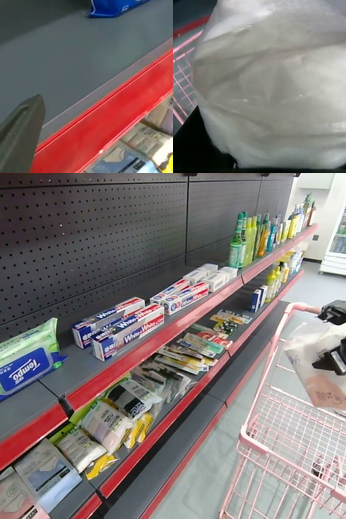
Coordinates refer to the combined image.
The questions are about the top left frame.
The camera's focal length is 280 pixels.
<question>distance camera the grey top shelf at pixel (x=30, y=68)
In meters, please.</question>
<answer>Around 0.284m</answer>
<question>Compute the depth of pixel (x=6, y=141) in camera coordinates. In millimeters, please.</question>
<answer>Around 102mm</answer>
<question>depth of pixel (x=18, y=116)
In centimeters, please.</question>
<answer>Around 11.8cm</answer>
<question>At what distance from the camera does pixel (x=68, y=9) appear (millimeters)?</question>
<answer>Around 389mm</answer>
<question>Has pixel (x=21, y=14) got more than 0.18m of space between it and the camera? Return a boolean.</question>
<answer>True</answer>
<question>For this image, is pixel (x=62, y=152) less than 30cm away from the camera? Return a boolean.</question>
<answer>True</answer>
